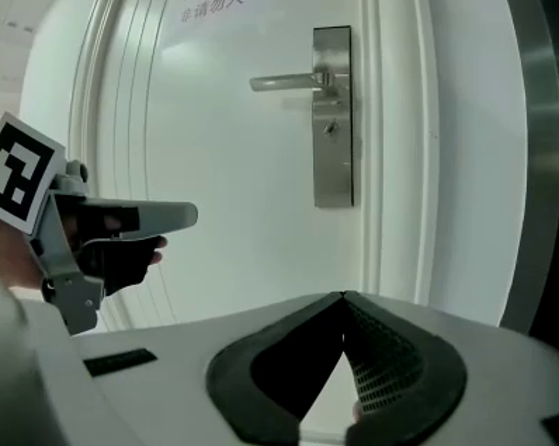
Operator: quick q: pixel [504, 160] under 4 in from the cam? Reply YES or NO.
Robot: NO
Operator: How far does pixel [270, 286] lie from the point of view of this shot?
Robot: 17.8 in
Operator: Let me know the depth of the lock plate at [332, 119].
Robot: 12.6 in
Operator: Let me check the distance from pixel [252, 281] to the lock plate at [332, 119].
Robot: 14.1 in
Operator: From this vantage point, how far off is pixel [163, 220]?
Robot: 7.7 in
Operator: Which is farther out, pixel [194, 275] or pixel [372, 310]?
Robot: Pixel [194, 275]
Operator: Is pixel [287, 170] in front of pixel [252, 281], as seen from the camera? Reply YES or NO.
Robot: YES
Operator: What's the distance between pixel [372, 310] and pixel [287, 170]?
Robot: 12.6 in
